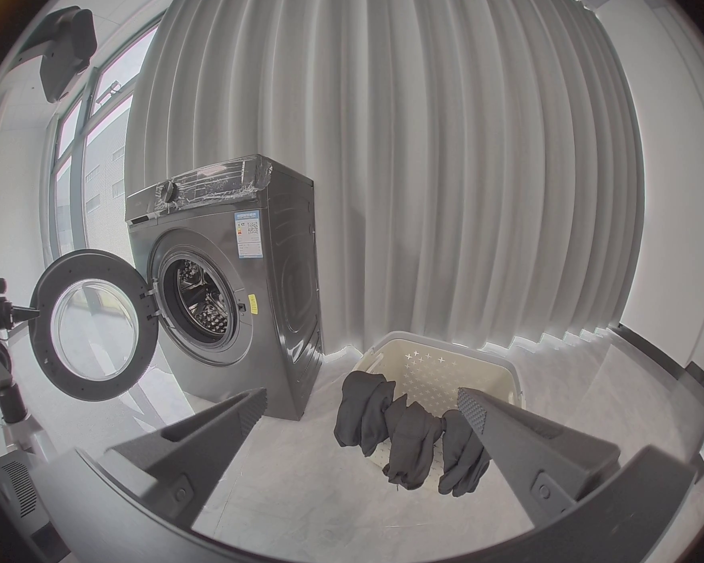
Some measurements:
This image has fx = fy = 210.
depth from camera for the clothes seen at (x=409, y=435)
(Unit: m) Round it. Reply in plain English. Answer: 0.33 m from the camera.
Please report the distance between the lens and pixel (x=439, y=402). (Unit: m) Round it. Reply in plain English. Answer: Looks like 0.58 m.
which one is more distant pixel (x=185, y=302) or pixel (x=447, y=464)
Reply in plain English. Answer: Pixel (x=185, y=302), I'd say.
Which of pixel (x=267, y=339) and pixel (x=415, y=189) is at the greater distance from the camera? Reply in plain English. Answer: Pixel (x=415, y=189), I'd say.
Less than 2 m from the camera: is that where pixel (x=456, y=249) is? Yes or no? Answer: Yes
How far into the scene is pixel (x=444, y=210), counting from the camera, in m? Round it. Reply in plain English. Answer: Depth: 0.84 m.
